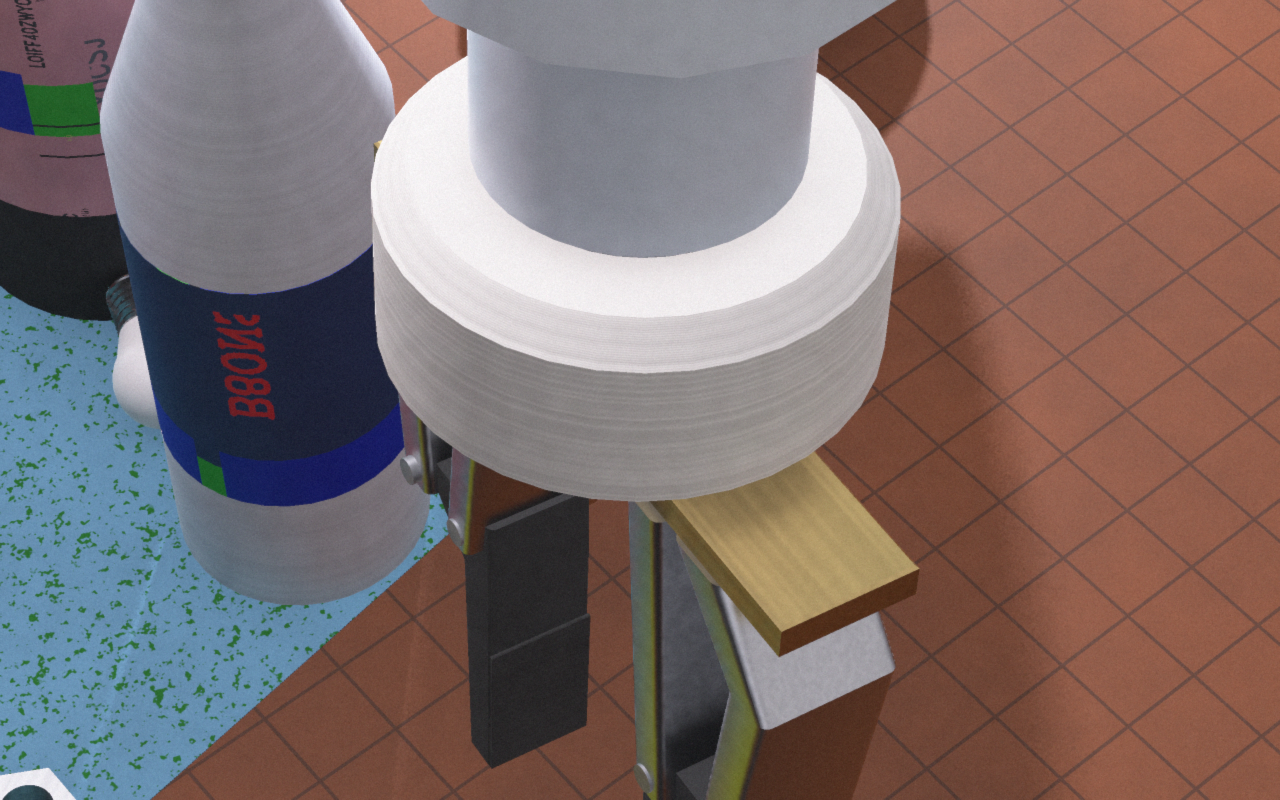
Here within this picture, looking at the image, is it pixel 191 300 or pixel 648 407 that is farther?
pixel 191 300

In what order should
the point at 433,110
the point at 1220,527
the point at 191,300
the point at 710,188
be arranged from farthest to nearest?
the point at 1220,527 → the point at 191,300 → the point at 433,110 → the point at 710,188

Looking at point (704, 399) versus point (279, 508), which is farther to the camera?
point (279, 508)

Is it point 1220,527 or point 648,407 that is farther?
point 1220,527

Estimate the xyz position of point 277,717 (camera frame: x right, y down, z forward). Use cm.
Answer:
(-8.2, 7.2, 72.7)

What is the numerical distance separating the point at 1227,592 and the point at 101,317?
0.283 metres

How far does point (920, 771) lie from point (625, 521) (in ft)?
0.313

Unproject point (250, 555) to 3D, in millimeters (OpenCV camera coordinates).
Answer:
(-89, 36, 731)

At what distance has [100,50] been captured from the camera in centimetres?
72.1

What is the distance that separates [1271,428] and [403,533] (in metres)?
0.212

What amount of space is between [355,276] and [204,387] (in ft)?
0.151

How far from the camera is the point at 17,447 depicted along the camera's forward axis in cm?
77.3

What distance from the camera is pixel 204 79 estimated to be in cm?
61.8

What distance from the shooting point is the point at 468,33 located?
1.305ft

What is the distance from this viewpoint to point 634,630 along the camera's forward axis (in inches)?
17.45

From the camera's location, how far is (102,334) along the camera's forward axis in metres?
0.794

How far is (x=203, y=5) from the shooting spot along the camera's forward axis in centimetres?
60.7

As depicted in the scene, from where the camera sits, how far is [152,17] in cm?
61.8

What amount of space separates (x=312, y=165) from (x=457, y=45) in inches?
8.89

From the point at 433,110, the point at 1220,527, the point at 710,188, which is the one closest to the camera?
the point at 710,188

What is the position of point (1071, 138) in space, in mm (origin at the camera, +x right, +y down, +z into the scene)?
(112, -68, 833)

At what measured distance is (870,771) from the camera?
0.718 meters

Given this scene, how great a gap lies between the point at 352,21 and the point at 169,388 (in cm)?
10.0
